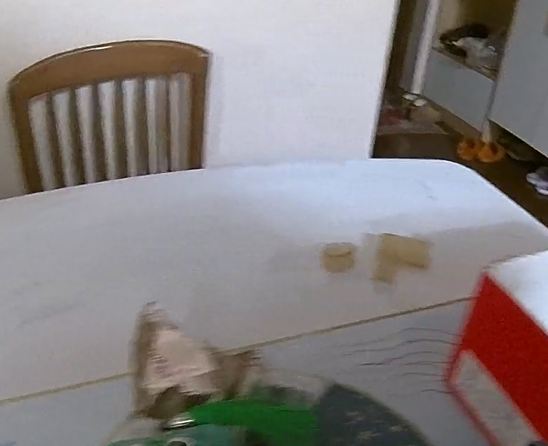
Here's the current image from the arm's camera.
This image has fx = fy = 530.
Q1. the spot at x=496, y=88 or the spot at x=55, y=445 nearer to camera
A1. Looks like the spot at x=55, y=445.

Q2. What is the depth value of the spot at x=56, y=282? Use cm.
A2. It's about 45.7 cm away.

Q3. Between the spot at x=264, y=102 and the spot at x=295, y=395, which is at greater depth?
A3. It would be the spot at x=264, y=102.

